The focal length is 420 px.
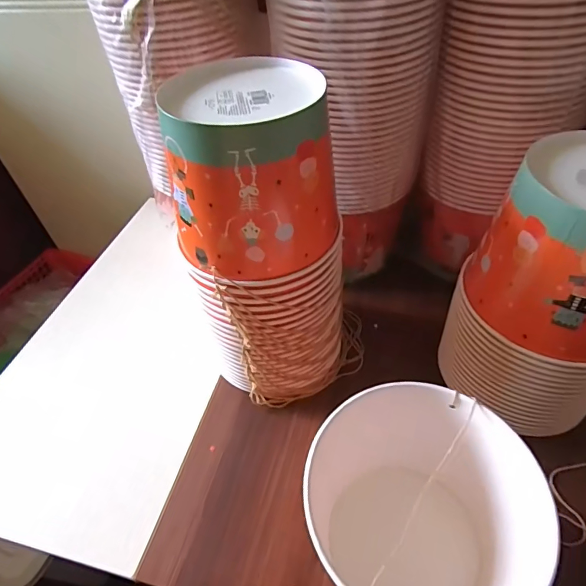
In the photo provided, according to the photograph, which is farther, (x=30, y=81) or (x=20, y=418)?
(x=30, y=81)

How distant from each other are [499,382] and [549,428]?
0.078 m

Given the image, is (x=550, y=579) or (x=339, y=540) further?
(x=339, y=540)

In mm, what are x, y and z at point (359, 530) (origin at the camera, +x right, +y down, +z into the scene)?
(61, 217, 385)

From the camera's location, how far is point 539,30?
366 millimetres

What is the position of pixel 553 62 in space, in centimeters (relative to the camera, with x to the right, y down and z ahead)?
(23.3, -20.5, 37.6)

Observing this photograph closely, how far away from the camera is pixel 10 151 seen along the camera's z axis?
3.481ft

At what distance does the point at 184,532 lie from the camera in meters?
0.403

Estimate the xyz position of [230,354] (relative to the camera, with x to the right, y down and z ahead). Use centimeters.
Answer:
(-6.7, 6.6, 45.5)

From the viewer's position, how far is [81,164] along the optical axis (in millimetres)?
1277

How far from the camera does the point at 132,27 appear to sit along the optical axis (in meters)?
0.432

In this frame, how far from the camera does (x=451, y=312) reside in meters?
0.470

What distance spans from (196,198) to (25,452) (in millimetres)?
460

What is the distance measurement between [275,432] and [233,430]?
0.158ft

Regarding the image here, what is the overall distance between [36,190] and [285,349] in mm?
1059

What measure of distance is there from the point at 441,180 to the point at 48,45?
44.27 inches

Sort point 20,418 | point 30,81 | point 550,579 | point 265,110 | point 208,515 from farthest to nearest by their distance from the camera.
1. point 30,81
2. point 20,418
3. point 208,515
4. point 265,110
5. point 550,579

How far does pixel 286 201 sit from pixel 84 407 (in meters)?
0.492

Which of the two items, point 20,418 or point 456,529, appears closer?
point 456,529

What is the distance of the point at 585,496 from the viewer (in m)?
0.397

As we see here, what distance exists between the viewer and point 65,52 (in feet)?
3.706

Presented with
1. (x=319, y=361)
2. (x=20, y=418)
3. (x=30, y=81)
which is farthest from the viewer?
(x=30, y=81)

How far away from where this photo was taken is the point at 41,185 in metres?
1.170
